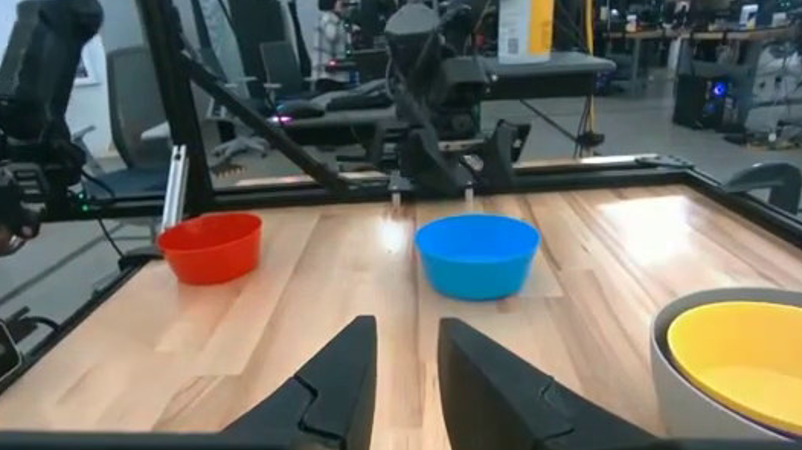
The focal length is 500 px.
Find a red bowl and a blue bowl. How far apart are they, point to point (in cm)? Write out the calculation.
Red bowl: pixel (229, 253), depth: about 53.1 cm
Blue bowl: pixel (476, 247), depth: about 52.4 cm
Gap across the image: about 26.4 cm
Depth gap = 53.1 - 52.4 = 0.7 cm
Total distance = sqrt(gap across the image^2 + depth gap^2) = sqrt(26.4^2 + 0.7^2) = 26.4 cm
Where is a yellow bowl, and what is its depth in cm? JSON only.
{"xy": [767, 354], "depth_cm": 31.7}
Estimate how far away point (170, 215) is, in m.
0.694
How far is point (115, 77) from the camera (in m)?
2.335
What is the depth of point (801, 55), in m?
3.630
